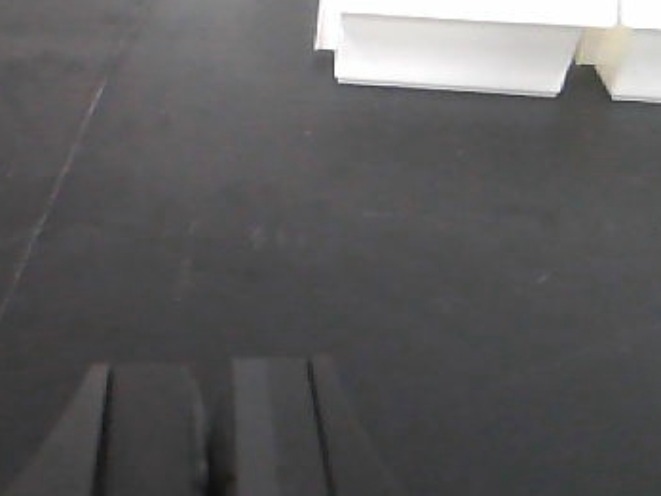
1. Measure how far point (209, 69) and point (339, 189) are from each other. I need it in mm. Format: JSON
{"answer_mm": 149}
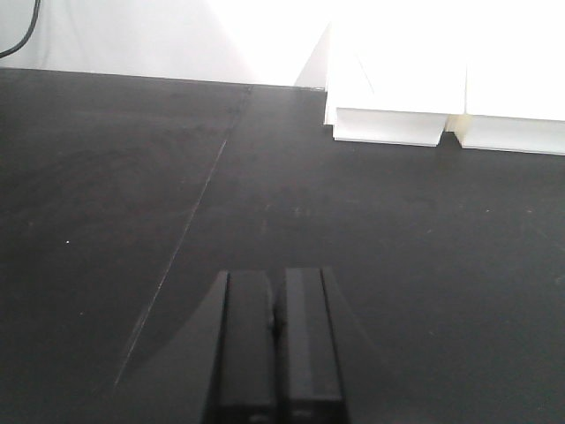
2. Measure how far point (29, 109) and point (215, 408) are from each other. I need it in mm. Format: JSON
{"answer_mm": 643}
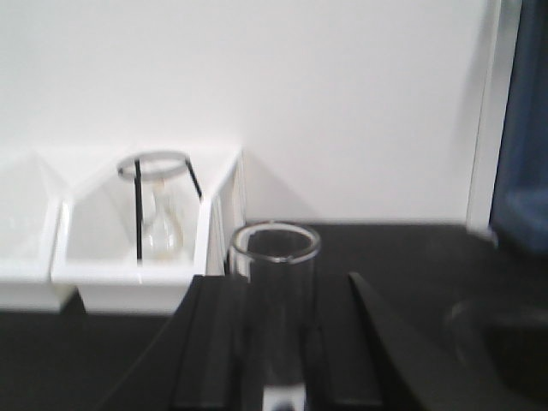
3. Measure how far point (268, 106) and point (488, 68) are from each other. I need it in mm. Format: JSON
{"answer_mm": 275}
